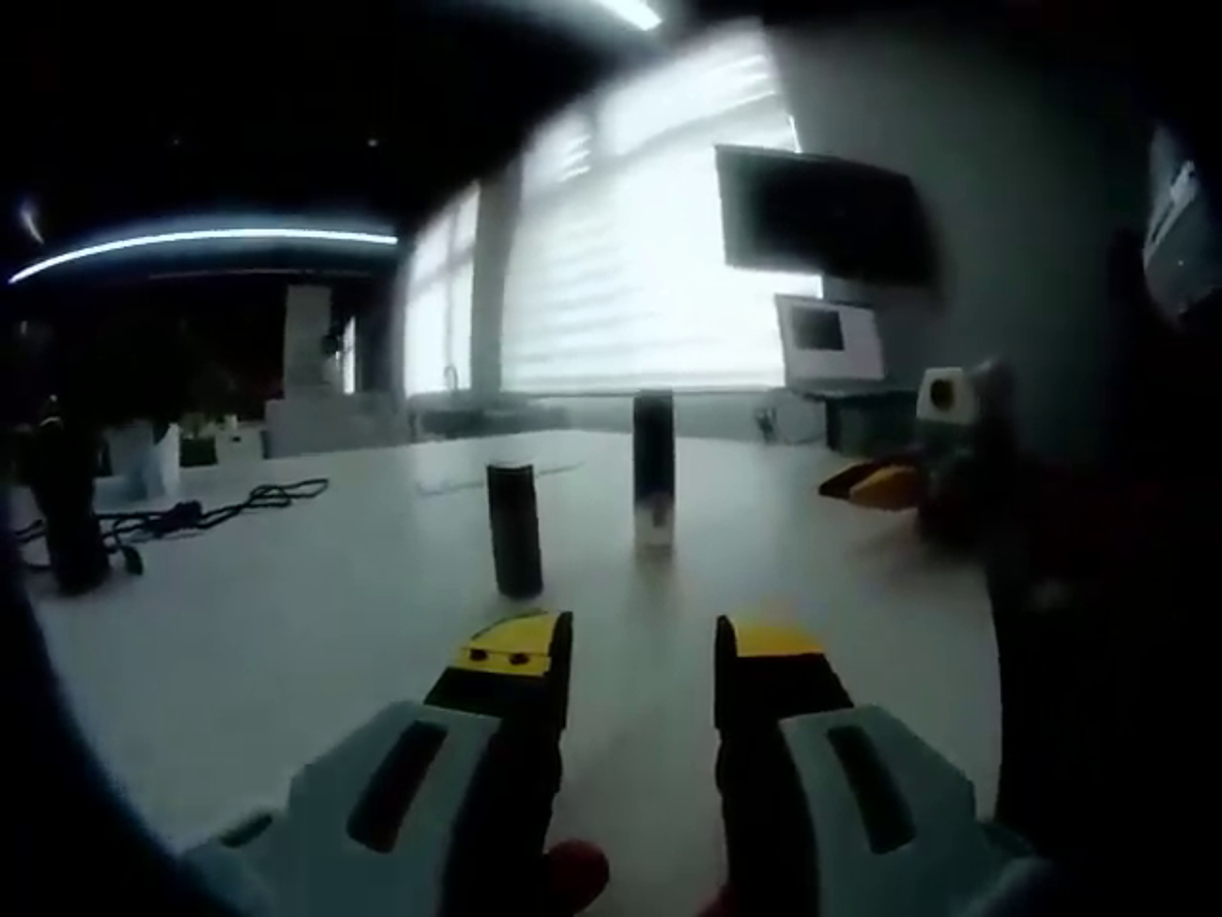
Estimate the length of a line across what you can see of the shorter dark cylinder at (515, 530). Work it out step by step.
Actual size ~ 2.8 cm
Opposite edges: (492, 533), (538, 529)
Size in pixels = sqrt((538 - 492)**2 + (533 - 529)**2) = 46 px
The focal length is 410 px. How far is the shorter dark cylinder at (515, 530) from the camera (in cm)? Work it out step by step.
Depth = focal length * actual size / size in pixels = 410 * 2.8 / 46 = 25.0 cm
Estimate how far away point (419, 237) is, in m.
3.457
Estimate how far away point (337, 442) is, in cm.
110.4
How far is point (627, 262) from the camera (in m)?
1.697
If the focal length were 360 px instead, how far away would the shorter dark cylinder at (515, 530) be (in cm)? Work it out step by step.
Depth = focal length * actual size / size in pixels = 360 * 2.8 / 46 = 21.9 cm
